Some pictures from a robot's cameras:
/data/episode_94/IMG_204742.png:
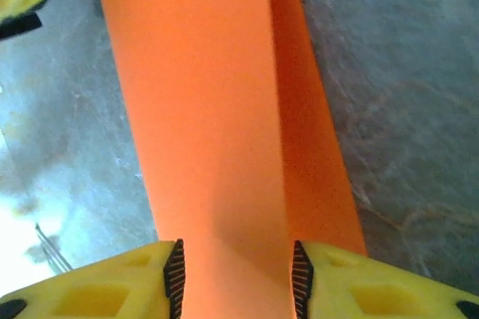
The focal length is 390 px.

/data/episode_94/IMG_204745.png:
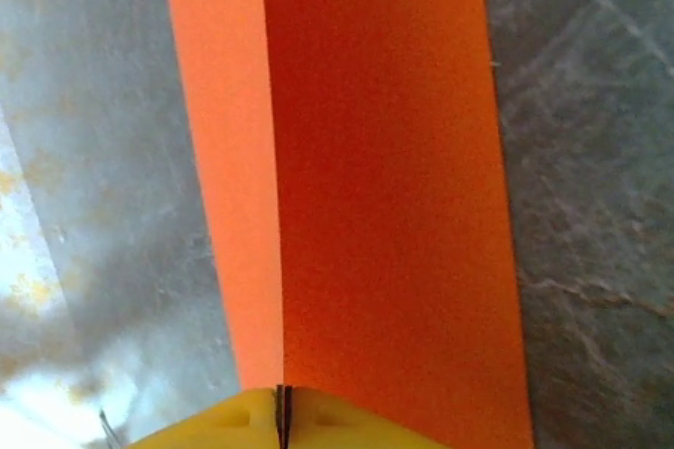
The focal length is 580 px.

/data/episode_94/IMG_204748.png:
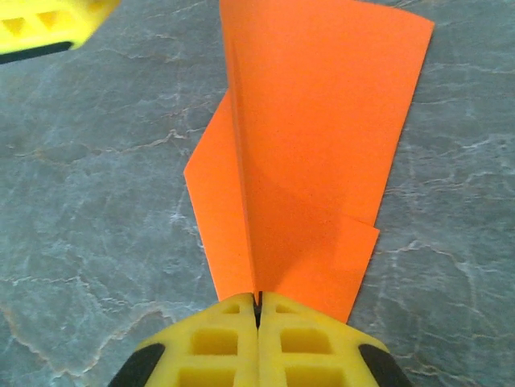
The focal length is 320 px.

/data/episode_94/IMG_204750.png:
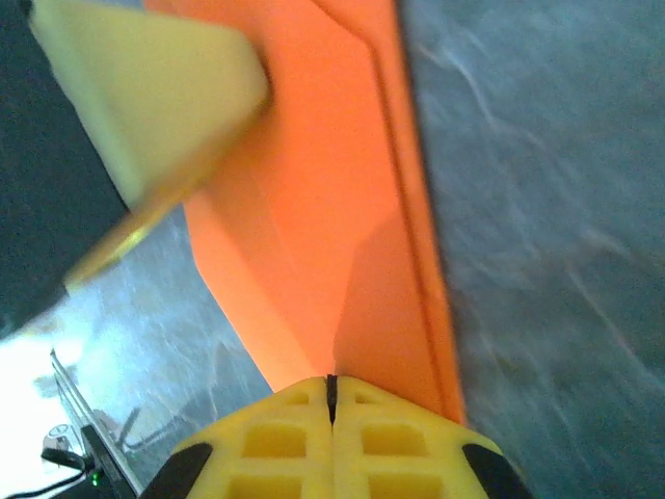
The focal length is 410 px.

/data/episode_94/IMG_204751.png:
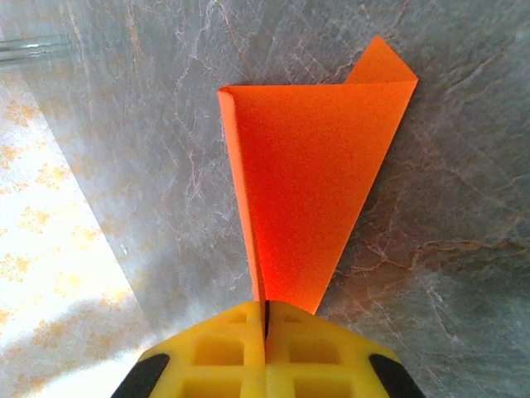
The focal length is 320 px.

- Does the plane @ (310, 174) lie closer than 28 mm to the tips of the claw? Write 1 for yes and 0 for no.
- 0
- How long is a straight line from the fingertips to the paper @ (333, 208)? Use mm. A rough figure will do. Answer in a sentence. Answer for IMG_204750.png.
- The paper @ (333, 208) is 44 mm away.
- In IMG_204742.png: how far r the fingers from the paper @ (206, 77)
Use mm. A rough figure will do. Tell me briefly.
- 52 mm away.
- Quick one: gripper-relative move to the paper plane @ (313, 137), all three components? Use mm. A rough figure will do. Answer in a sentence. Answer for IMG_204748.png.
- Move the gripper 23 mm to the right, 33 mm up and 65 mm forward.
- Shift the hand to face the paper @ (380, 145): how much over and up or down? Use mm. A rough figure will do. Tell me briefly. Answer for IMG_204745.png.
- Approximately 13 mm to the right and 42 mm up.
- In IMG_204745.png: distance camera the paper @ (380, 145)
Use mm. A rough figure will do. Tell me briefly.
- 85 mm from the camera.
